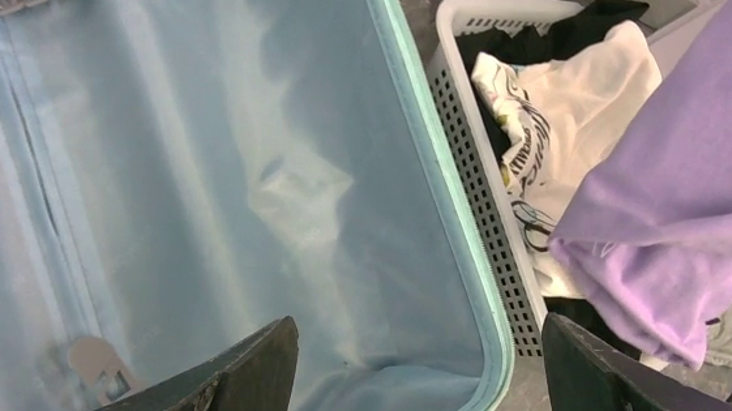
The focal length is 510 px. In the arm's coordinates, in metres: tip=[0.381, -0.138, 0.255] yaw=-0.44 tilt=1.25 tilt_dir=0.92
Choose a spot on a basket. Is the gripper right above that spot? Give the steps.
Basket: at (489, 210)
Spot straight below the gripper: (233, 384)
Offset right in the image: about 0.166 m
Offset up in the image: about 0.136 m
Image right, in the arm's axes = (cos(yaw), sin(yaw)) = (cos(-0.44), sin(-0.44)) = (0.905, -0.426)
Image up, in the arm's axes = (-sin(yaw), cos(yaw)) = (0.426, 0.905)
Move = offset right * image right + offset up * image up = 0.166 * (0.905, -0.426) + 0.136 * (0.426, 0.905) = (0.208, 0.052) m
Goal = tip + move = (0.381, -0.138) + (0.208, 0.052) = (0.589, -0.086) m
Distance to move = sqrt(0.208^2 + 0.052^2) = 0.214 m
Lined up (within 0.02 m)? 0.214 >= 0.02, so no
